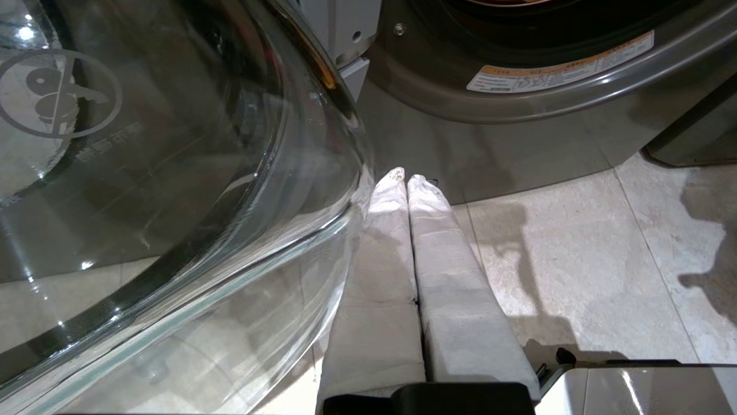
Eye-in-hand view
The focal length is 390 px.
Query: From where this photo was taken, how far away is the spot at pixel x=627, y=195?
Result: Approx. 30.3in.
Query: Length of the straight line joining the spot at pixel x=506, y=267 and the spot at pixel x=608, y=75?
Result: Approx. 14.2in.
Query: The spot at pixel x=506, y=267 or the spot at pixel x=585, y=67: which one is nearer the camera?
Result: The spot at pixel x=585, y=67.
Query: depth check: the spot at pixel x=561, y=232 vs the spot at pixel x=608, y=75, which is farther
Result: The spot at pixel x=561, y=232.
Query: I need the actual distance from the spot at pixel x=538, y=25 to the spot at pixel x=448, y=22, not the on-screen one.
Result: Approx. 5.3in.
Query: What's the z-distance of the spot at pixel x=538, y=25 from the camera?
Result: Approx. 17.5in.
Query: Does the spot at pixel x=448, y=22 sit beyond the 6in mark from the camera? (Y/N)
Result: Y.
